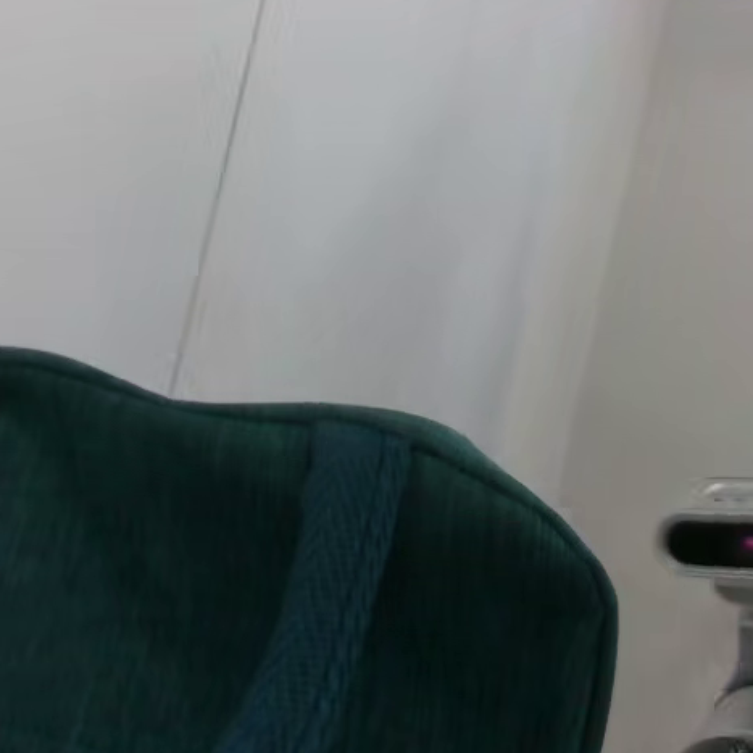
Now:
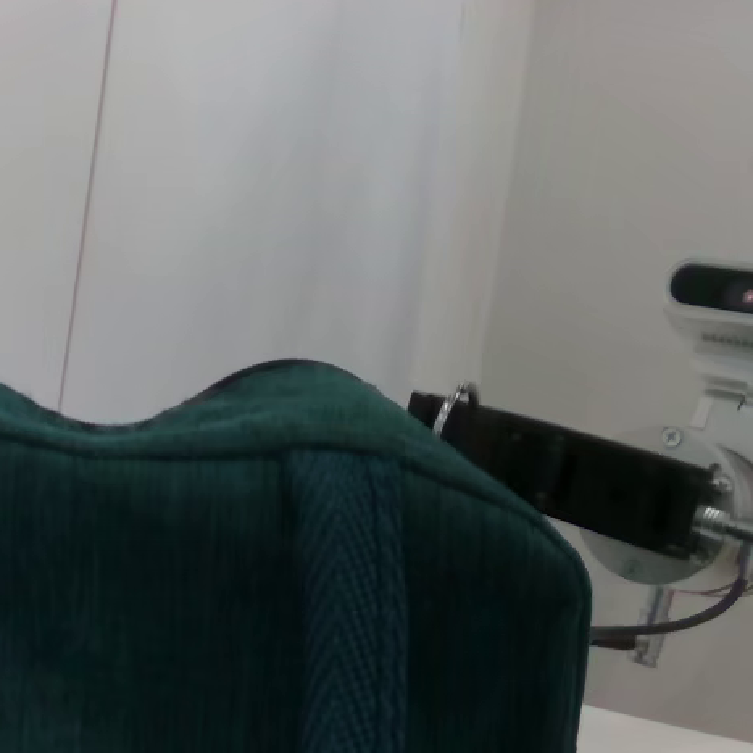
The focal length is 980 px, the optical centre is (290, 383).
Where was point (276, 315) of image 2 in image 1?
[369, 382]
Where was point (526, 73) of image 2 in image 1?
[633, 163]
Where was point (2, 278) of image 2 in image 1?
[118, 328]
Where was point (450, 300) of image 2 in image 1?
[541, 382]
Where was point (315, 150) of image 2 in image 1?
[419, 226]
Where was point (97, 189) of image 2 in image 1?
[212, 251]
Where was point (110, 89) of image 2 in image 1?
[233, 158]
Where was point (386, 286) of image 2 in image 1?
[478, 362]
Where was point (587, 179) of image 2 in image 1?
[690, 271]
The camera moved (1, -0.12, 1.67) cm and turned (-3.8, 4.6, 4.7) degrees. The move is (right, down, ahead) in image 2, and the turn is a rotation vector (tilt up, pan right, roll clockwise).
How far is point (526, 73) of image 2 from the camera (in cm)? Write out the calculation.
In image 1: (633, 163)
Lens distortion: small
Without the rotation = (633, 163) rotated by (3.8, -4.6, -4.7) degrees = (531, 76)
Disparity in x = 531 − 526 = 5 px, too small to triangulate
Estimated depth ≈ 163.4 cm
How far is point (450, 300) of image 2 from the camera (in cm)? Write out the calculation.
In image 1: (541, 382)
Lens distortion: small
Without the rotation = (541, 382) rotated by (3.8, -4.6, -4.7) degrees = (456, 300)
Disparity in x = 456 − 450 = 6 px, too small to triangulate
Estimated depth ≈ 141.5 cm
